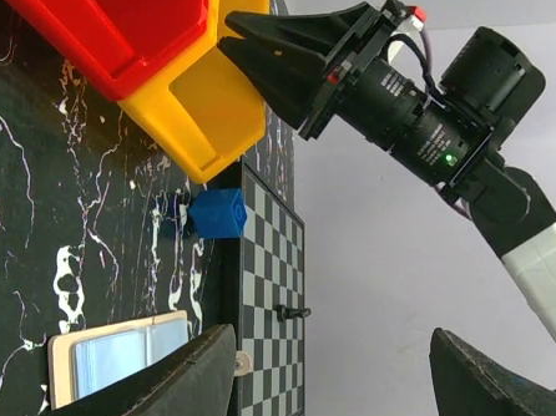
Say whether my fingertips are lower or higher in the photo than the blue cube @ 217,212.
In the photo, the fingertips appear lower than the blue cube @ 217,212.
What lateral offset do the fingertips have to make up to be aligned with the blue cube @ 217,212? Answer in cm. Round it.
10 centimetres left, approximately.
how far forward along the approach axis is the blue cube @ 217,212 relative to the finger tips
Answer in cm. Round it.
About 23 centimetres.
